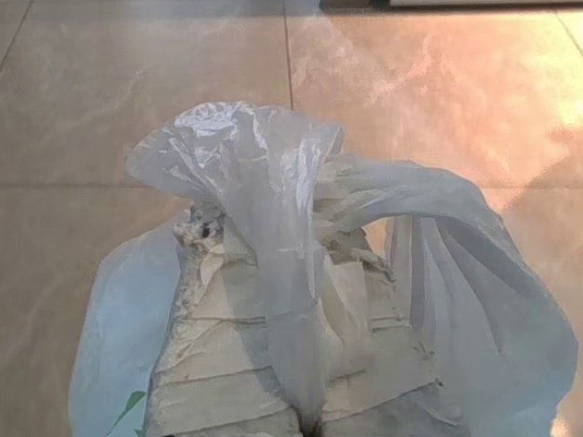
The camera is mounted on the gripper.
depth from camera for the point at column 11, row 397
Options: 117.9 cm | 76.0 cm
76.0 cm
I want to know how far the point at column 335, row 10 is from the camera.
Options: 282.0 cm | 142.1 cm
142.1 cm
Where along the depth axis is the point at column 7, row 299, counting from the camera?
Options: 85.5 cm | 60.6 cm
85.5 cm
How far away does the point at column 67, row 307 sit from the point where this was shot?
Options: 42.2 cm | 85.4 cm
85.4 cm
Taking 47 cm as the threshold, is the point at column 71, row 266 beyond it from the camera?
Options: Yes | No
Yes
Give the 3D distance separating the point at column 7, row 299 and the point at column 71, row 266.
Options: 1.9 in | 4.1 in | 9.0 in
4.1 in
